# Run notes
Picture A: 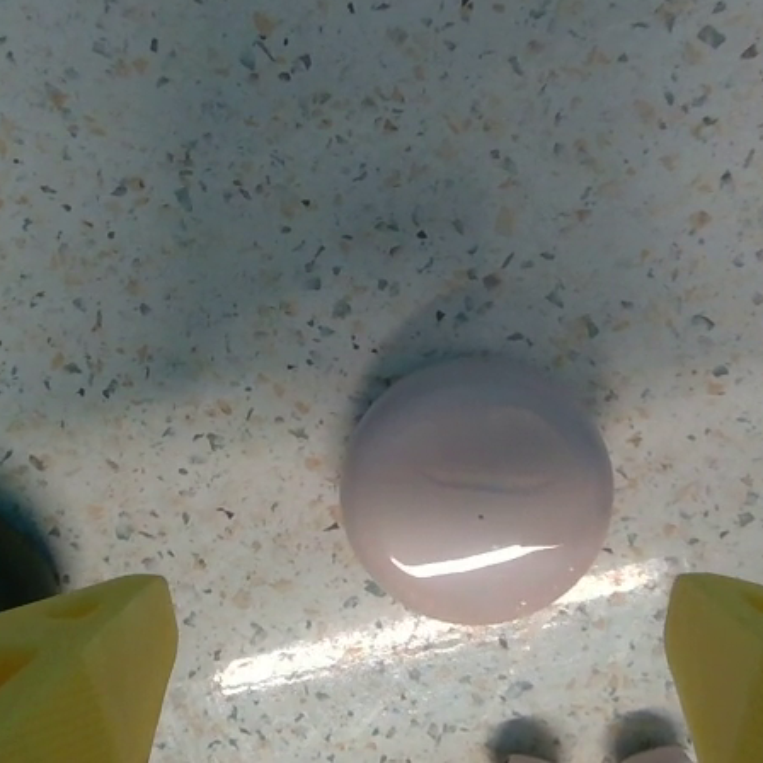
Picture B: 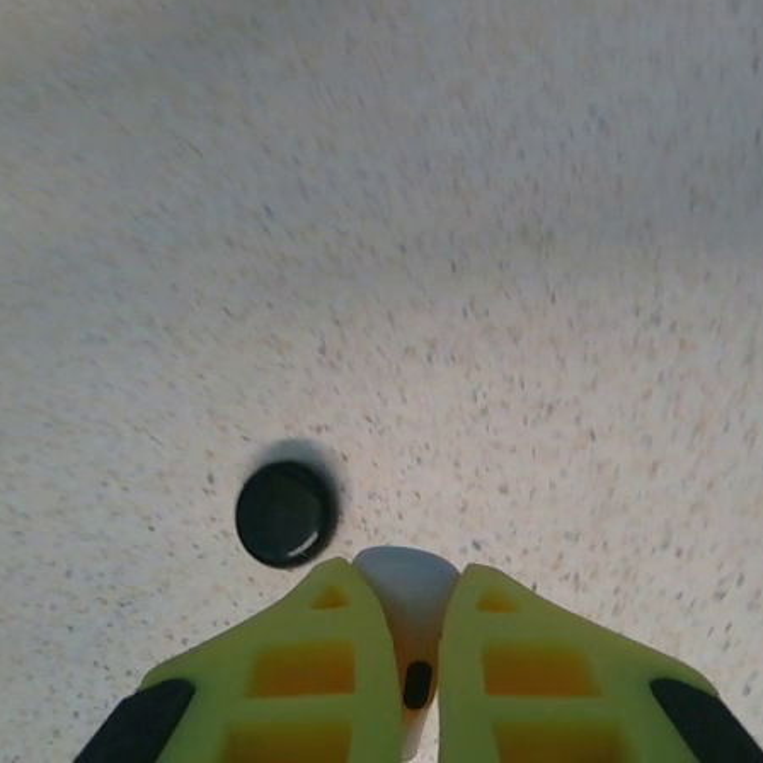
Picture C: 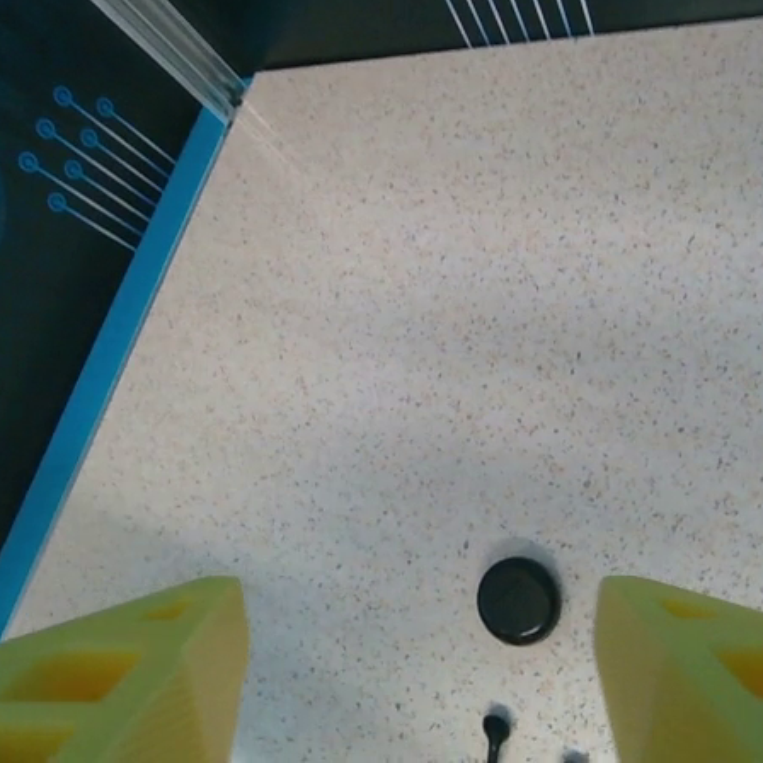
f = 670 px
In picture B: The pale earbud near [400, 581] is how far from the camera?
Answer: I'd estimate 8.7 cm.
